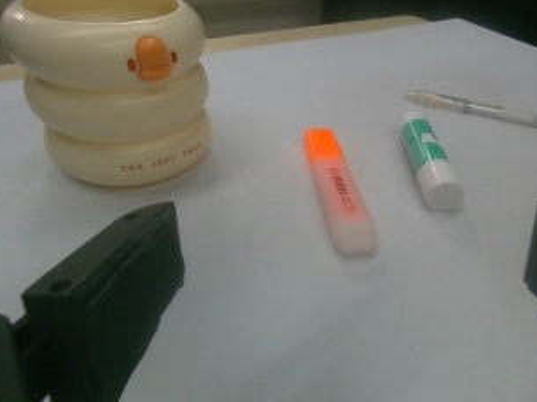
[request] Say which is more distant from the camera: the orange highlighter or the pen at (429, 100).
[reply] The pen.
